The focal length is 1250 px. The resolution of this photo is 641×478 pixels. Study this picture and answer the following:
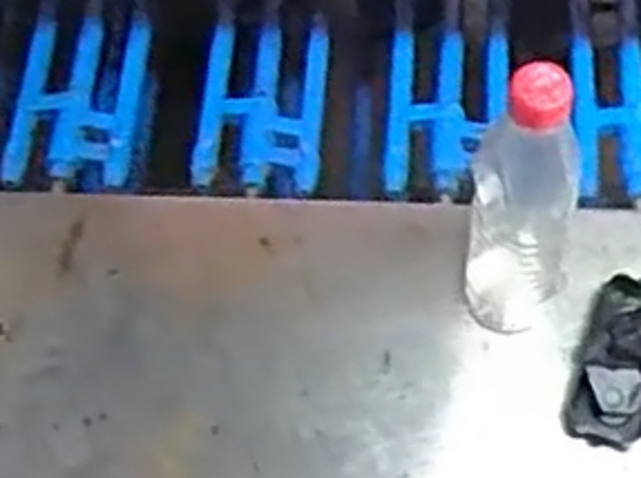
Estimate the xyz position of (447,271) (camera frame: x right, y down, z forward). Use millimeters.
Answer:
(85, 22, 831)

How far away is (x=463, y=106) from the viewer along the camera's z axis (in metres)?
0.94

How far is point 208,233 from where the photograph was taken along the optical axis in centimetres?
85.1

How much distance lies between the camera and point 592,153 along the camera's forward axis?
3.155ft

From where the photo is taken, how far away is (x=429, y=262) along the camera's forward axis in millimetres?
835

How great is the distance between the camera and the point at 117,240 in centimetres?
85.1

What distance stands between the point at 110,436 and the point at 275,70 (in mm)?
316

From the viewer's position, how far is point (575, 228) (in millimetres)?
839

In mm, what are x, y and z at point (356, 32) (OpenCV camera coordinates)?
(33, -187, 1145)

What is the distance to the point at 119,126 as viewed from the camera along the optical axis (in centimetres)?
95.0

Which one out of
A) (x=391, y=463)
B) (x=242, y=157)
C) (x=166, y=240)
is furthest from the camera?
(x=242, y=157)

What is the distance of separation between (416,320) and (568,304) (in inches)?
3.93

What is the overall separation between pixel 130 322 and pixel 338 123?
395 millimetres

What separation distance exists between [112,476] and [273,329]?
0.14 metres

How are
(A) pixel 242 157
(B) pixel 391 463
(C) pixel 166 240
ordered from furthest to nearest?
(A) pixel 242 157
(C) pixel 166 240
(B) pixel 391 463

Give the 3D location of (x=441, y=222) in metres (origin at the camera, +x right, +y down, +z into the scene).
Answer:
(0.082, -0.011, 0.849)

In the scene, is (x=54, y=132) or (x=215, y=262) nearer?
(x=215, y=262)

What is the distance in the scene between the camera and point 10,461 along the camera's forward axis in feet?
2.57

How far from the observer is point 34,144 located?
37.65 inches

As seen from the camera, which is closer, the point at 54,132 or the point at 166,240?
the point at 166,240

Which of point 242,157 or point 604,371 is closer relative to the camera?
point 604,371

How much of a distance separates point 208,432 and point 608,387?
0.25 meters

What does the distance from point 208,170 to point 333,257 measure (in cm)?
15.4
